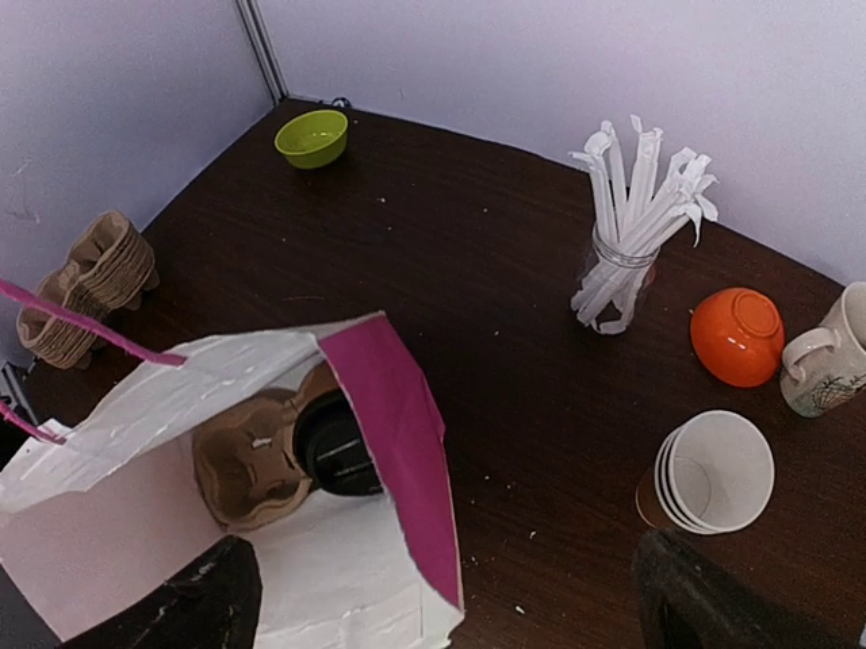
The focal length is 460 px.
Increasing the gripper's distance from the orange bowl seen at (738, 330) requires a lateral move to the left.
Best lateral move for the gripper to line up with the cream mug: right.
